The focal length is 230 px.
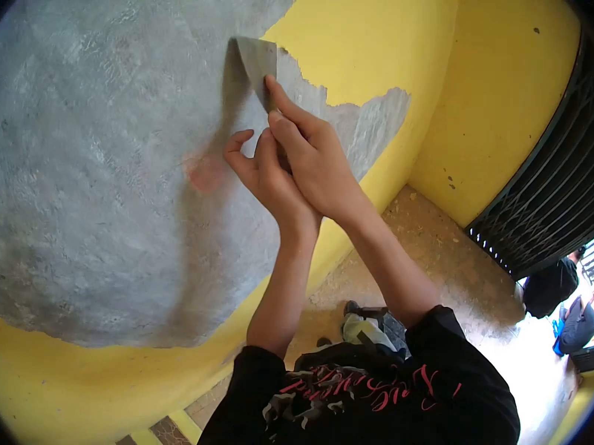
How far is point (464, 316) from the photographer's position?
4.119 ft

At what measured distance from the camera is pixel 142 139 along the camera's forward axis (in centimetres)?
16.8

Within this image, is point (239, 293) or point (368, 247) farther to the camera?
point (239, 293)

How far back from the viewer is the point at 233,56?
182 mm

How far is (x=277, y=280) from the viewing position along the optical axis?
26.9cm

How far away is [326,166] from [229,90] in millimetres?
138

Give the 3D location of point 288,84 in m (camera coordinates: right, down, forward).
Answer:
(-0.011, -0.185, 0.266)

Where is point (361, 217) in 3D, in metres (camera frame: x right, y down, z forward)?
(0.059, -0.004, 0.204)

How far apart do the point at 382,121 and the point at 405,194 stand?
1.370 metres

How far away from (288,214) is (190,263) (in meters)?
0.227

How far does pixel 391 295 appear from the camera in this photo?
0.269 metres

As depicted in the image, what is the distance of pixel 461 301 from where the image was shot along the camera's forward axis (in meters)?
1.322

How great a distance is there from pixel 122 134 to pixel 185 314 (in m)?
0.410

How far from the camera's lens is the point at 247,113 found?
0.263m

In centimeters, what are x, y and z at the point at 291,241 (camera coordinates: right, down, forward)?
(-0.6, 1.9, 23.3)

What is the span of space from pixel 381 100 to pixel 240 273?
0.565 meters

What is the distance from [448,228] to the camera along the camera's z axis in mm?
1598

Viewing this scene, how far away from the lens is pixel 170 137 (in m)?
0.192

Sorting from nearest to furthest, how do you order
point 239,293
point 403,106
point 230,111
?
point 230,111
point 239,293
point 403,106

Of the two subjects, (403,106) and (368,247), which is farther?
(403,106)

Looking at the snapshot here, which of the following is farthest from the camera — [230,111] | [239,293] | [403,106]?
[403,106]

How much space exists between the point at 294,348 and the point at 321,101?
1.454 meters

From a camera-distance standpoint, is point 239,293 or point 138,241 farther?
point 239,293
